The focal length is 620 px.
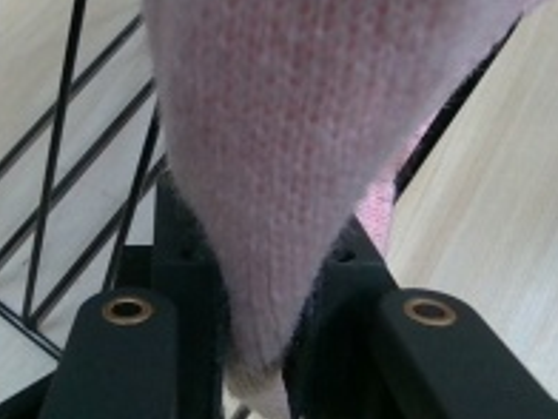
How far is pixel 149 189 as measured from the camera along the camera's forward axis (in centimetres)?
29.5

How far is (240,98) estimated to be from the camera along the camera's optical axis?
0.210ft

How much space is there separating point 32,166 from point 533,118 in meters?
0.26

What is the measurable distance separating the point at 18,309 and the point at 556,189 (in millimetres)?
261

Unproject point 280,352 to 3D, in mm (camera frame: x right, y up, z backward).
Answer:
(0, -19, -85)

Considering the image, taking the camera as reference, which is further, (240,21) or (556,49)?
(556,49)

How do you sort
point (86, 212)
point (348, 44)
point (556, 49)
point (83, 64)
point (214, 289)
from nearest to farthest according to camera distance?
point (348, 44) → point (214, 289) → point (86, 212) → point (83, 64) → point (556, 49)

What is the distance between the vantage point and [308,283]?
0.08 meters

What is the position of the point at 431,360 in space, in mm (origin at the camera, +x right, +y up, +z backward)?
(15, -15, -66)

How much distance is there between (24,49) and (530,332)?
0.28 metres

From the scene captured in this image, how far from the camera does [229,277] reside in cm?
8.1

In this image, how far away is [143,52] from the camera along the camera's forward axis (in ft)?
1.06

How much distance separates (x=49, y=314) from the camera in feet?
0.88

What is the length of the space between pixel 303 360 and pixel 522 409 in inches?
1.14

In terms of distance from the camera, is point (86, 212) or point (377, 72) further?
point (86, 212)

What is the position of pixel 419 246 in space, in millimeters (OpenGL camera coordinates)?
(64, -17, -301)

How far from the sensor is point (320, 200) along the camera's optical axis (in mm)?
71

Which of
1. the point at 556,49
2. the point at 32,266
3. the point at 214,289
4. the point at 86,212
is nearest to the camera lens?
the point at 214,289

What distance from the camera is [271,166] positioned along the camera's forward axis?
68mm

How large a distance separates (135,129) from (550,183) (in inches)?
8.09

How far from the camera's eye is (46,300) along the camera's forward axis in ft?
0.87

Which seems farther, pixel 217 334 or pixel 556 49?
pixel 556 49

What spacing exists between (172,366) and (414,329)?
27mm
